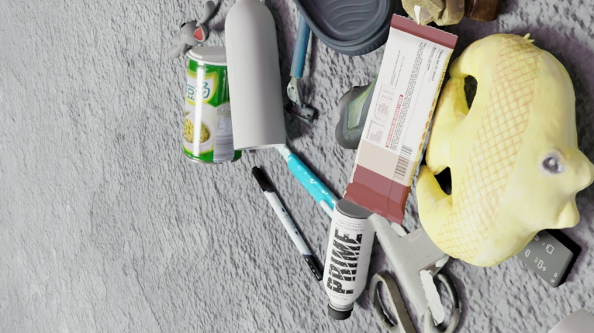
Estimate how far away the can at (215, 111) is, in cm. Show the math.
Edges: (195, 47), (213, 163)
True size ~ 13.0 cm
Size in pixels = sqrt((213 - 195)**2 + (163 - 47)**2) = 117 px
Focal length ~ 710 px
Depth = focal length * true size / size in pixels = 710 * 13.0 / 117 = 78.9 cm
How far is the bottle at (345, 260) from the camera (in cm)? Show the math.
Edges: (356, 204), (336, 319)
True size ~ 10.9 cm
Size in pixels = sqrt((356 - 336)**2 + (319 - 204)**2) = 117 px
Depth = focal length * true size / size in pixels = 710 * 10.9 / 117 = 66.1 cm
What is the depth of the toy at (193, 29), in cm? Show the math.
Edges: (169, 50), (216, 7)
True size ~ 7.6 cm
Size in pixels = sqrt((216 - 169)**2 + (50 - 7)**2) = 64 px
Depth = focal length * true size / size in pixels = 710 * 7.6 / 64 = 84.3 cm
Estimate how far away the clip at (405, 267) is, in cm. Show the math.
Edges: (376, 214), (436, 322)
True size ~ 10.3 cm
Size in pixels = sqrt((436 - 376)**2 + (322 - 214)**2) = 124 px
Depth = focal length * true size / size in pixels = 710 * 10.3 / 124 = 59.0 cm
